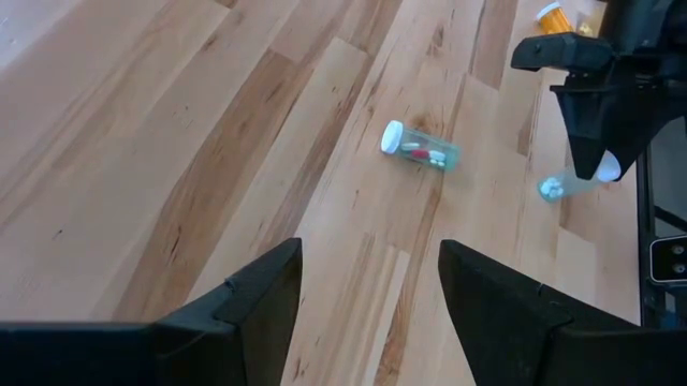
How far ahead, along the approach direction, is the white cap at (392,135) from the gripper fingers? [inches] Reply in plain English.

Looking down the gripper's axis, the fingertips are behind the white cap at (392,135) by 7.2 in.

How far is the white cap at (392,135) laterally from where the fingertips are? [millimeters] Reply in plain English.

The arm's lateral step to align the jaws with the white cap at (392,135) is 26 mm to the right.

